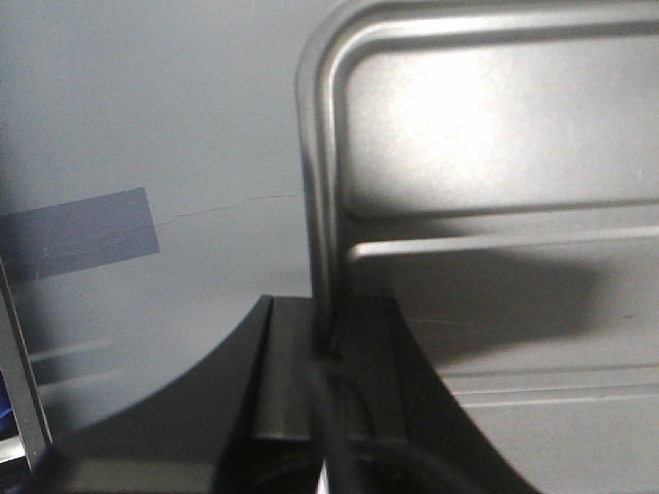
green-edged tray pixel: Not in this picture.
